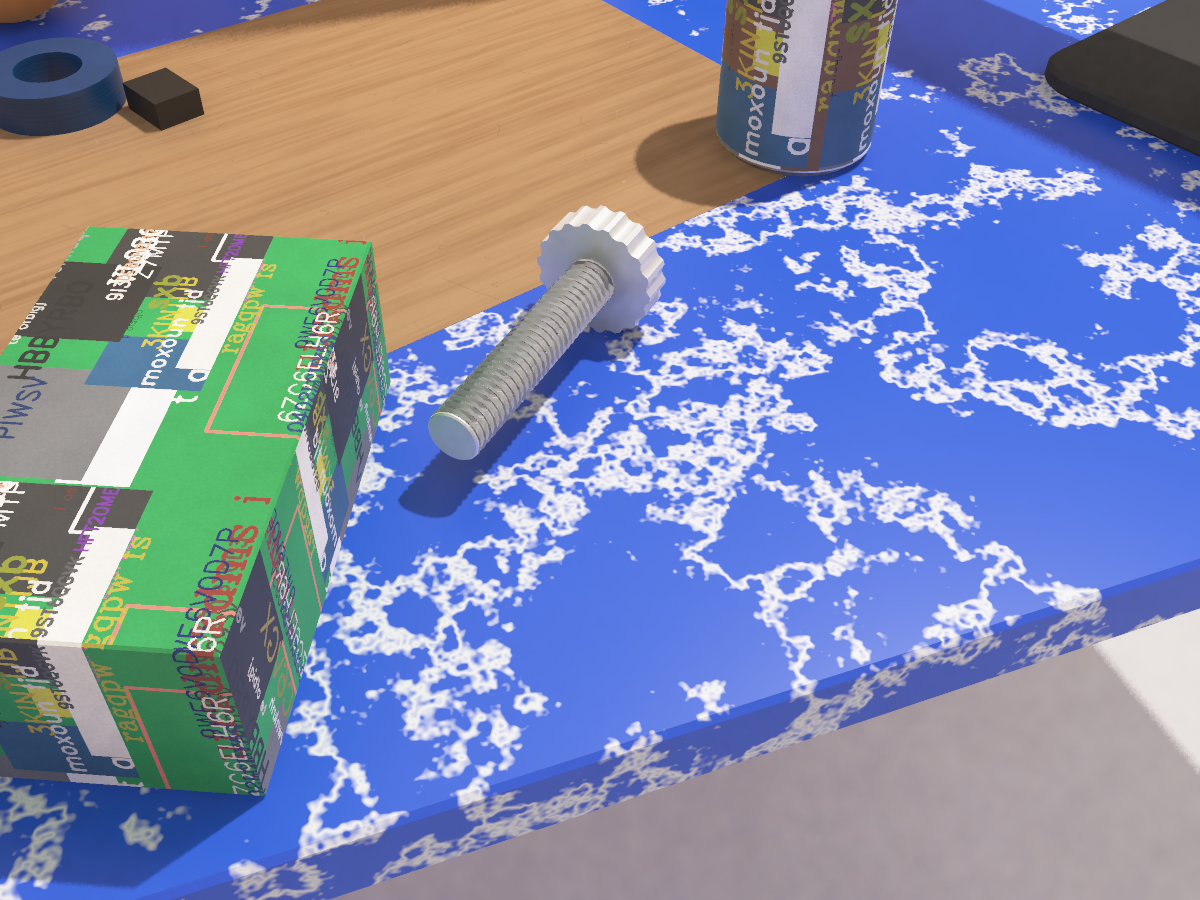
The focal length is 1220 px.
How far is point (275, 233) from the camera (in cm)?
52.2
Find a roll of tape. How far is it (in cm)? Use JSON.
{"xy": [61, 99], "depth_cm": 56.9}
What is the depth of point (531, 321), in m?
0.427
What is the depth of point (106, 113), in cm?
58.9
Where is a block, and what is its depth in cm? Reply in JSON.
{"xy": [163, 98], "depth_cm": 57.8}
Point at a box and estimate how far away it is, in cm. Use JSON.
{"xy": [177, 499], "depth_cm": 32.0}
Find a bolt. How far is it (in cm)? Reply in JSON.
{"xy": [587, 286], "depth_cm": 44.6}
